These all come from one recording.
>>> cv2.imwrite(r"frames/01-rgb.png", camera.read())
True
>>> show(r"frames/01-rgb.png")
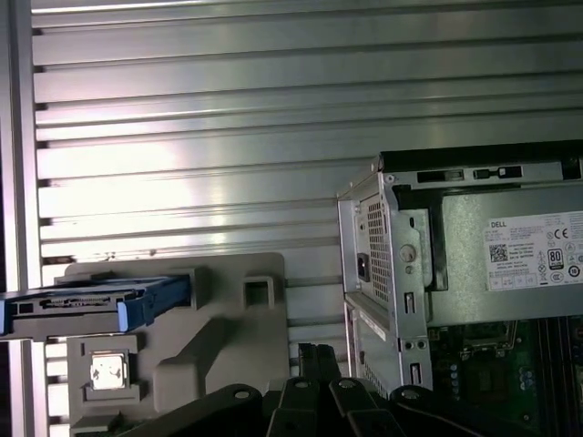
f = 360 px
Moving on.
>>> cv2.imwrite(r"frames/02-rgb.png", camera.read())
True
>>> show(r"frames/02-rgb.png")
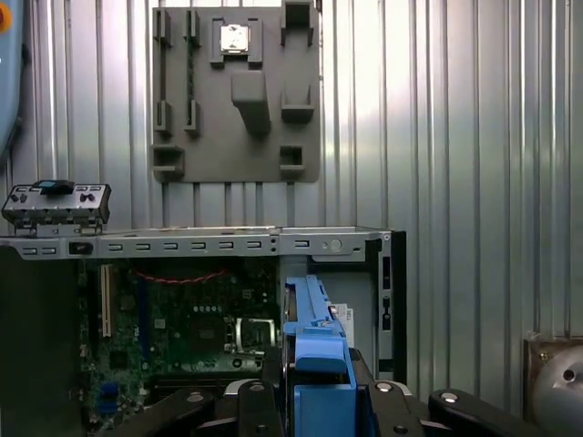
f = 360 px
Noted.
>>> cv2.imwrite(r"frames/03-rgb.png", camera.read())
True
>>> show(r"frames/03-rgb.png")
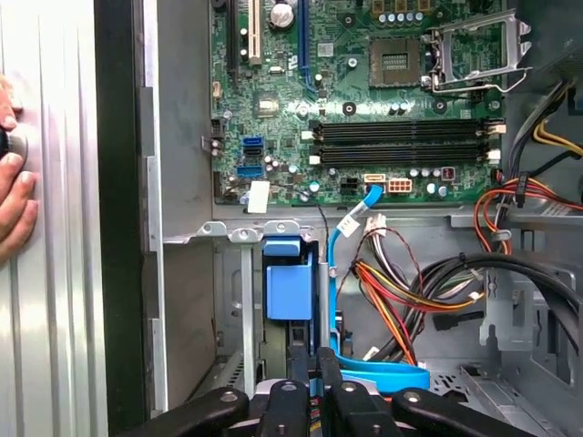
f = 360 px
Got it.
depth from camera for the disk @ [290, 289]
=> 0.174 metres
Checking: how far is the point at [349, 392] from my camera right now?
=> 0.106 metres
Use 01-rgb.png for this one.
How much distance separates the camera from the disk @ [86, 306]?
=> 0.208 metres
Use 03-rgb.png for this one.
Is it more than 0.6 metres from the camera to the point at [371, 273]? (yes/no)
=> no
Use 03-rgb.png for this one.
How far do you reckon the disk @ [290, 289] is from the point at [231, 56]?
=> 0.224 metres
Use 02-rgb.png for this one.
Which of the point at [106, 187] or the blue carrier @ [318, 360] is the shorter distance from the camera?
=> the blue carrier @ [318, 360]
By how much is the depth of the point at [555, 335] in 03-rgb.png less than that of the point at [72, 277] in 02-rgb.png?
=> 0.133 metres
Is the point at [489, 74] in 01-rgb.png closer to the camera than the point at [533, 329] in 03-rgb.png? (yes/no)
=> no
